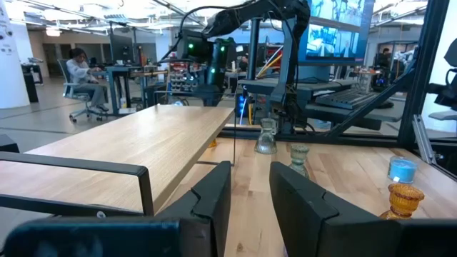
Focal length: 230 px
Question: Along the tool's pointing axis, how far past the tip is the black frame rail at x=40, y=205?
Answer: 52 mm

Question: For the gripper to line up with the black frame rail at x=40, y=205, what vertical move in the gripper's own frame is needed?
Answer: down: 62 mm

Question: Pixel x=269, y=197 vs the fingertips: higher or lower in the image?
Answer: lower

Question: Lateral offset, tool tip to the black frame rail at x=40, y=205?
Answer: left: 160 mm

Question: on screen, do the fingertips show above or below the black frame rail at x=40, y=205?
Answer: above

